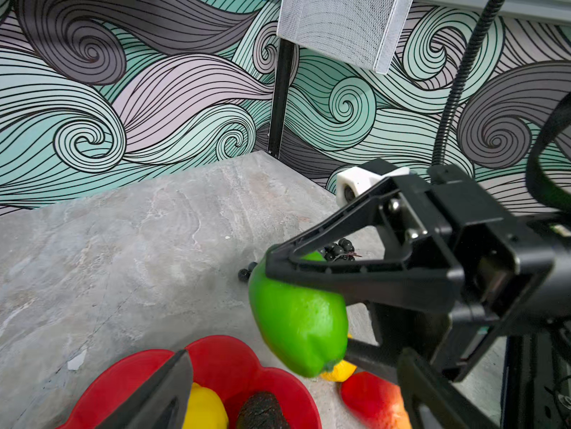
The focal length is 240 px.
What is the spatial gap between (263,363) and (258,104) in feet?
2.10

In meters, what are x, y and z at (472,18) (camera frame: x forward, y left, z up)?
(0.419, -0.331, 0.323)

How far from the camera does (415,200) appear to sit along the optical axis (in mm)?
109

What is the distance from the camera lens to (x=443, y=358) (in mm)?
107

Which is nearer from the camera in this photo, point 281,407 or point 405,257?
point 405,257

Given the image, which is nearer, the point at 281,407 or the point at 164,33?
the point at 281,407

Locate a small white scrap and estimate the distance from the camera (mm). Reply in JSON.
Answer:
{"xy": [77, 359], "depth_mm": 275}

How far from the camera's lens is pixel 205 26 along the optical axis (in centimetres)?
52.7

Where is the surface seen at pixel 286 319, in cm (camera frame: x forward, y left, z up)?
(10.7, -0.1, -4.4)

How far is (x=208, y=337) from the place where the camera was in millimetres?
261

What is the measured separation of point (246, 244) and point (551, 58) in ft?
1.89

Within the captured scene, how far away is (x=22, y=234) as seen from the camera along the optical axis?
0.39 meters

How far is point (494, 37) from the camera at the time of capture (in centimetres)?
40.8

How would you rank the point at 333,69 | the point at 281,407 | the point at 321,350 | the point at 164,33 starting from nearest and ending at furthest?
the point at 321,350, the point at 281,407, the point at 164,33, the point at 333,69

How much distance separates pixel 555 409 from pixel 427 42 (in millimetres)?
585

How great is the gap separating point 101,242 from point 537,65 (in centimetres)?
76.3

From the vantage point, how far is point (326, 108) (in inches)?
26.03

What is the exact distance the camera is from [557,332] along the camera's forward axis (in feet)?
0.34
